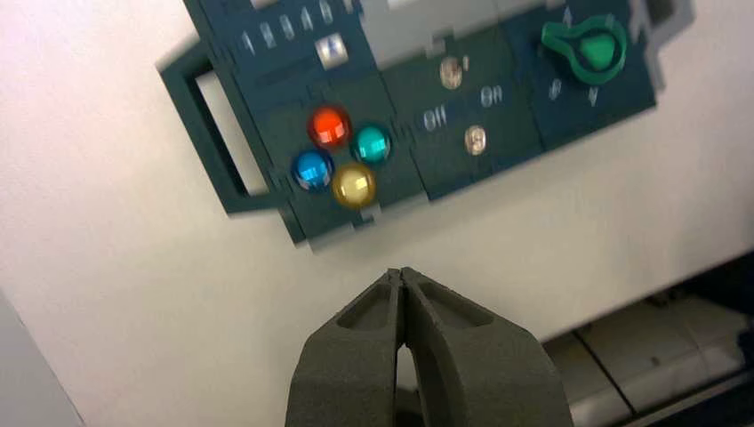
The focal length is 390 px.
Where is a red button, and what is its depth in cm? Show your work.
Location: (329, 125)
Opposite edges: (323, 105), (335, 147)
Apparent size = √((335 − 323)² + (147 − 105)²) = 44 px
Real size ≈ 3.1 cm
Distance = focal length × real size ÷ apparent size = 390 × 3.1 ÷ 44 = 27.5 cm
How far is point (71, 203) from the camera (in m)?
0.360
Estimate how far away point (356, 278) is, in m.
0.393
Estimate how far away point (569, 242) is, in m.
0.407
